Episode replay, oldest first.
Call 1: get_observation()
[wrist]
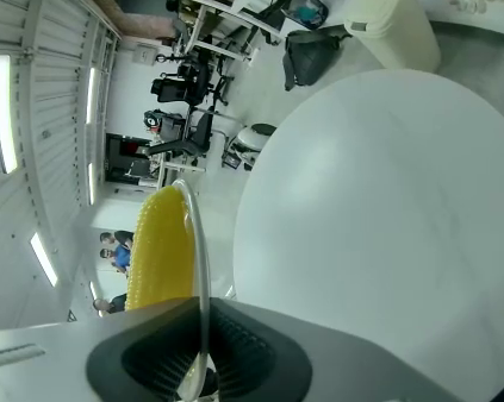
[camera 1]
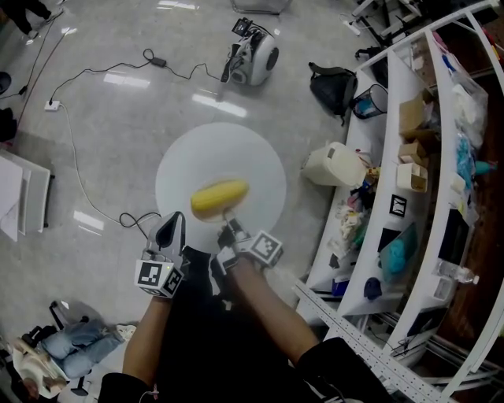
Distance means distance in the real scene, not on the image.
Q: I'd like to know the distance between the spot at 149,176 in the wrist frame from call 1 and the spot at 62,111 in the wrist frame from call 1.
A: About 7.1 ft.
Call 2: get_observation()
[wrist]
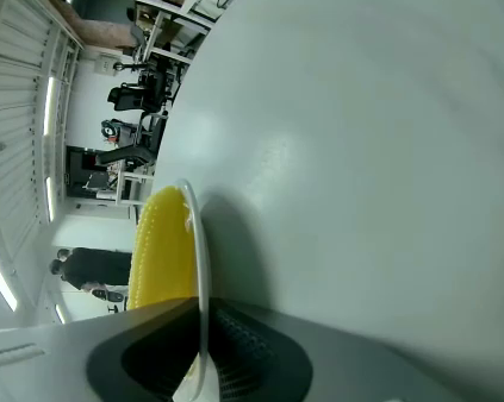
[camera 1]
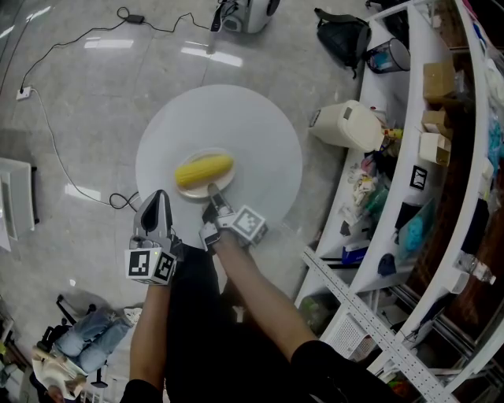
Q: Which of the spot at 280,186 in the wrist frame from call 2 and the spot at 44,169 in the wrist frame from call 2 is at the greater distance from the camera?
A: The spot at 44,169 in the wrist frame from call 2.
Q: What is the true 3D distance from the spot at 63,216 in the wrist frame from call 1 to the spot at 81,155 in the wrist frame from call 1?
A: Roughly 4.9 ft.
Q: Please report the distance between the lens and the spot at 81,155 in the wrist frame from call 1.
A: The spot at 81,155 in the wrist frame from call 1 sits about 9.5 ft away.
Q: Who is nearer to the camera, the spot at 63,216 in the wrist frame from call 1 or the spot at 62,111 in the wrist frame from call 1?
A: Should be the spot at 62,111 in the wrist frame from call 1.
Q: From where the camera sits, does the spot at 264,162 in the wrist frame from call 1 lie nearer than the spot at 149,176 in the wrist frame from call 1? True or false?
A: true
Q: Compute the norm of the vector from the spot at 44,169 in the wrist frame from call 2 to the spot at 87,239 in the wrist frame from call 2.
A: I get 6.5 ft.
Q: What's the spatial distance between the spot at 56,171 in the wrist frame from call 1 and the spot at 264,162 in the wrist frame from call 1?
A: roughly 13.1 ft
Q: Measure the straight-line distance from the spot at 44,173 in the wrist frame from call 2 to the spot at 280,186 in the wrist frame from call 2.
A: Just about 16.5 ft.
